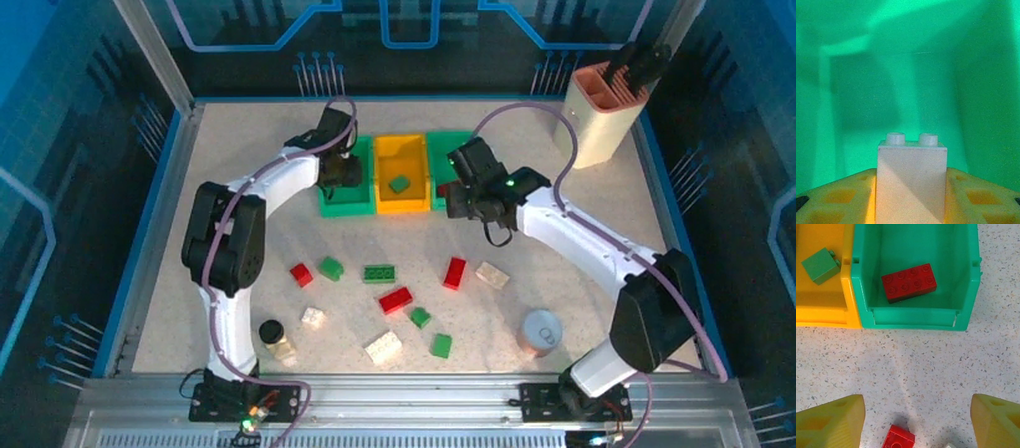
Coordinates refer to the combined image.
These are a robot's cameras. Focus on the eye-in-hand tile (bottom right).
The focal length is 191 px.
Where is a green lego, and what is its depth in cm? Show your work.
Pixel: (820, 265)
Endpoints: (808, 274), (833, 258)
Size in pixels = √((833 − 808)² + (274 − 258)²) = 30 px
Actual size ≈ 3.9 cm
Distance from the camera = focal length × actual size ÷ size in pixels = 191 × 3.9 ÷ 30 = 24.8 cm
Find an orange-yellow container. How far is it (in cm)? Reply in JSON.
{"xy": [808, 314], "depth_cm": 21.6}
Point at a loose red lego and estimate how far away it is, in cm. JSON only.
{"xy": [898, 439], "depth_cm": 21.1}
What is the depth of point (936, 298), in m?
0.251
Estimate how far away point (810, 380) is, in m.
0.244
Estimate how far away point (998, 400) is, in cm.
8.1
